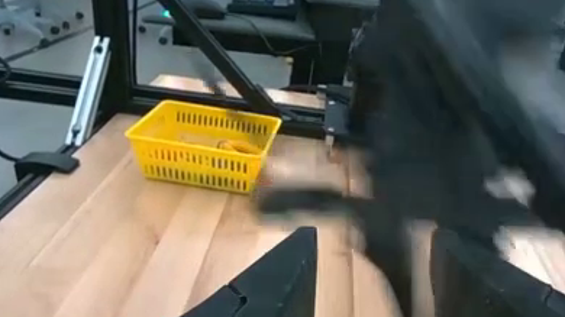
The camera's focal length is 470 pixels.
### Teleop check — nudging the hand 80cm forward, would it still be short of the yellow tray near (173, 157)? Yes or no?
no

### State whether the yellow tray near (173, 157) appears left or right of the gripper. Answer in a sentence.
To line up with the yellow tray near (173, 157), the gripper must shift left.

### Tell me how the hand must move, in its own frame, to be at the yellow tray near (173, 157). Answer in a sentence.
In the end effector's own frame, reaching the yellow tray near (173, 157) takes a move of 19.2cm to the left, 11.7cm down and 38.6cm forward.

